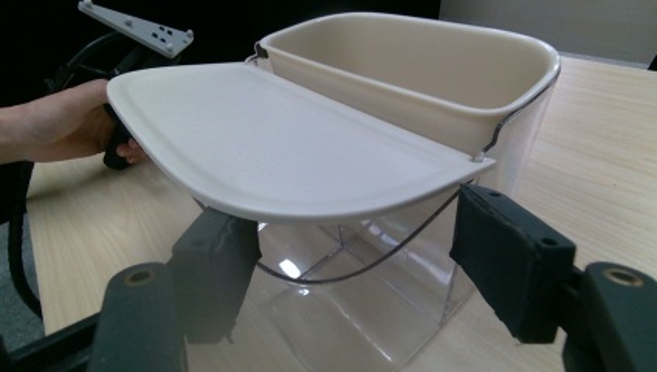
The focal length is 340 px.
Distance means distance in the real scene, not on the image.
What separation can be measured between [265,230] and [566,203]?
235 mm

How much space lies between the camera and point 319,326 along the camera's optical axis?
0.208 m

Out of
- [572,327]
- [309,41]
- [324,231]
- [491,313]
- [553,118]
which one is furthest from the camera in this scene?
[553,118]

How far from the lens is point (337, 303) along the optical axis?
219 millimetres

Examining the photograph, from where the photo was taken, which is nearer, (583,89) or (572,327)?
(572,327)

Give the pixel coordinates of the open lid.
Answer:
(285,143)

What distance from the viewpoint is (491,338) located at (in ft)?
0.619

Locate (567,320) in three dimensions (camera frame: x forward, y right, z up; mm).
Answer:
(68, 49, -27)

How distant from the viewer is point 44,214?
0.338 m

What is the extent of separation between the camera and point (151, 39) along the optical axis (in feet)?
0.933

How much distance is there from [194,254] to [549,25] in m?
1.865

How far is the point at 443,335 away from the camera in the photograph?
0.194m

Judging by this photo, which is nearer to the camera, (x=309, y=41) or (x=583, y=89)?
(x=309, y=41)

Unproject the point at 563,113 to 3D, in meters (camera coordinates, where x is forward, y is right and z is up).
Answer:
(0.345, 0.243, 0.074)

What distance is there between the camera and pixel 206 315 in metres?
0.072

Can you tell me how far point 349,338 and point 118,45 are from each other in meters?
0.314

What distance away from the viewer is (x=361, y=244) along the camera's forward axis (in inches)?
9.92

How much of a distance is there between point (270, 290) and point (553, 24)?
5.803 ft
